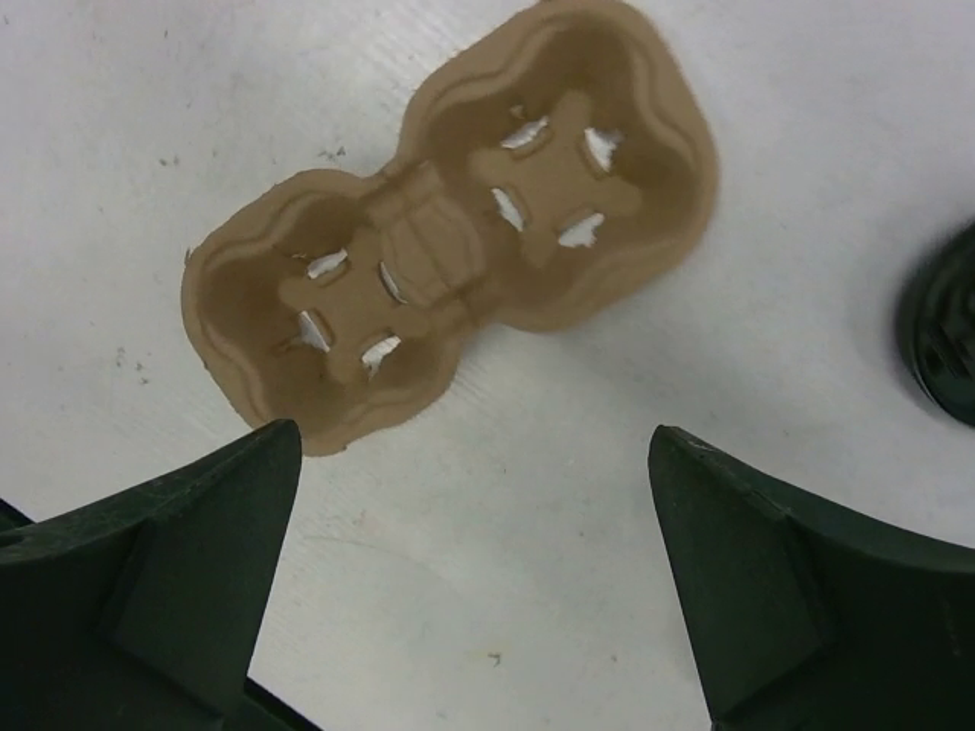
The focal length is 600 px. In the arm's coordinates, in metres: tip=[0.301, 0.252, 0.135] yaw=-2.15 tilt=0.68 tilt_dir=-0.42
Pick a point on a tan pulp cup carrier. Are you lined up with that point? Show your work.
Tan pulp cup carrier: at (418, 252)
Going straight down, the gripper lands at: (510, 349)
Error right in the image ~ -0.032 m
Error up in the image ~ 0.044 m
Image right, in the arm's axes = (cos(yaw), sin(yaw)) = (cos(-2.15), sin(-2.15)) = (-0.547, -0.837)
Image up, in the arm's axes = (-sin(yaw), cos(yaw)) = (0.837, -0.547)
Move = error right * image right + error up * image up = -0.032 * (-0.547, -0.837) + 0.044 * (0.837, -0.547) = (0.054, 0.003) m
Target = tip + move = (0.301, 0.252) + (0.054, 0.003) = (0.355, 0.255) m
Length of the move = sqrt(0.054**2 + 0.003**2) = 0.054 m
Lined up (within 0.02 m)? 0.054 >= 0.02, so no
